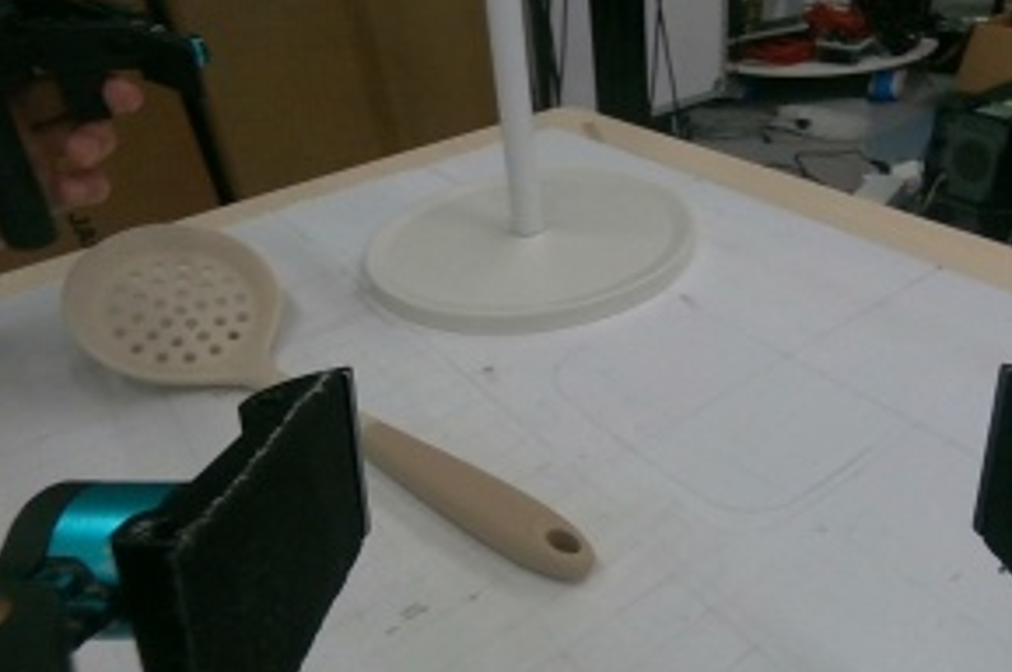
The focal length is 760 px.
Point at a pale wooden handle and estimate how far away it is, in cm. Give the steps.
Position in the image: (502, 516)
Endpoints: (459, 522), (487, 473)
Size in the image = √((487 - 459)² + (522 - 473)²) = 56 px
Actual size ≈ 2.1 cm
Distance from the camera = focal length × actual size / size in the image = 760 × 2.1 / 56 = 28.5 cm
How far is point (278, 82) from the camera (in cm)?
155.5
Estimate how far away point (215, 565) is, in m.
0.068
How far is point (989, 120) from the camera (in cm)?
142.3
